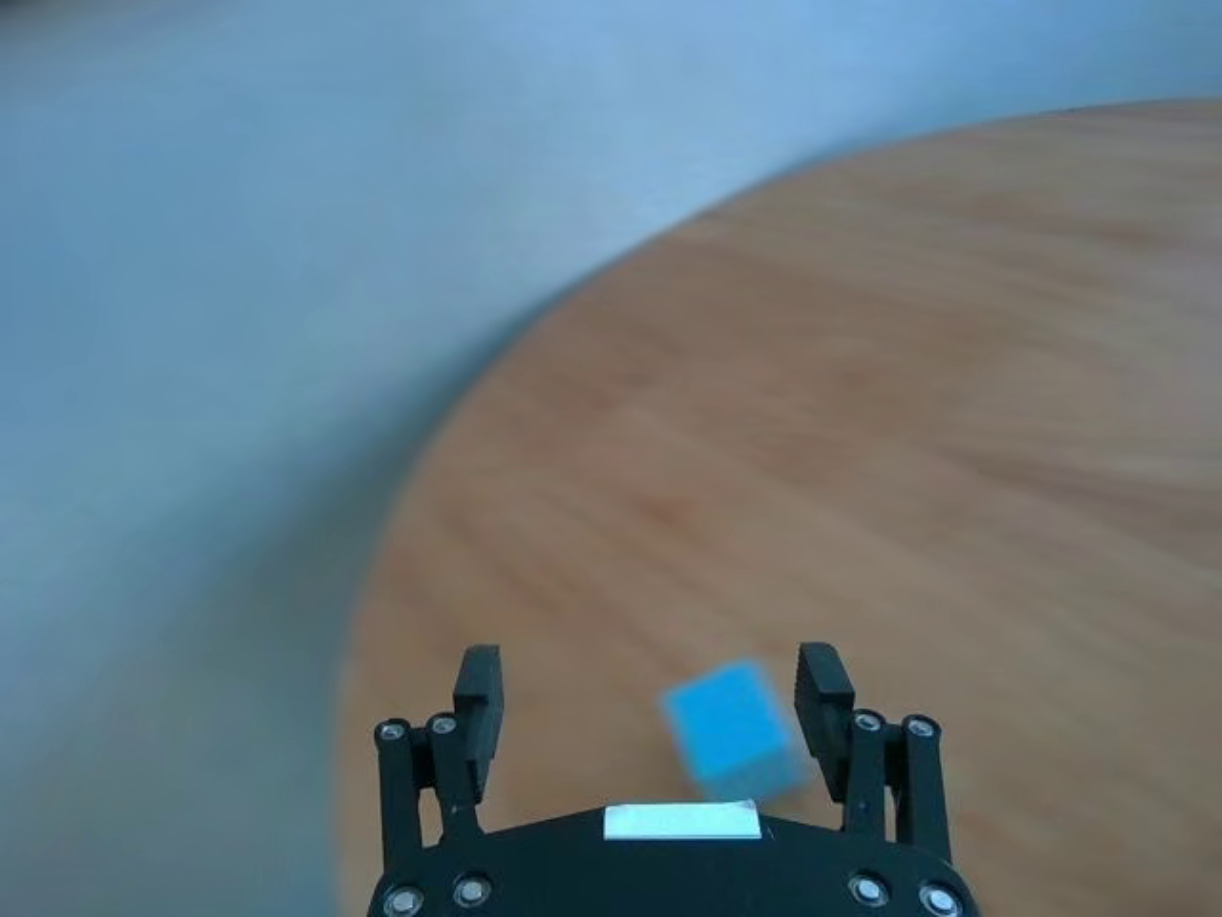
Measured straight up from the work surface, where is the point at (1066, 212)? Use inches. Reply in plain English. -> The point at (1066, 212) is 0.0 inches above the work surface.
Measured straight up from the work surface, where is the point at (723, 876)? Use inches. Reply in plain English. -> Measured up from the work surface, the point at (723, 876) is at 5.2 inches.
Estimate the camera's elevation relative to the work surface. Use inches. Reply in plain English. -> The camera is 9.6 inches above the work surface.
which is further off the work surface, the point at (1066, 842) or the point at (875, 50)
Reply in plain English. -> Of the point at (1066, 842) and the point at (875, 50), the point at (875, 50) is higher.
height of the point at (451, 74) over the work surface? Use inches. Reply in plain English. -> Measured up from the work surface, the point at (451, 74) is at 5.6 inches.
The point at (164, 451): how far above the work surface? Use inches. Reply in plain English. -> Relative to the work surface, the height of the point at (164, 451) is 1.2 inches.
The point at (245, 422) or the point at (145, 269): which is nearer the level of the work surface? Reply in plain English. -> The one that's lower is the point at (245, 422).
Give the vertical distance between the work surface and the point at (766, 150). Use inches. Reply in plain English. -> The point at (766, 150) is 0.6 inches above the work surface.
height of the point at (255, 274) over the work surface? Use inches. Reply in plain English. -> The point at (255, 274) is 3.8 inches above the work surface.
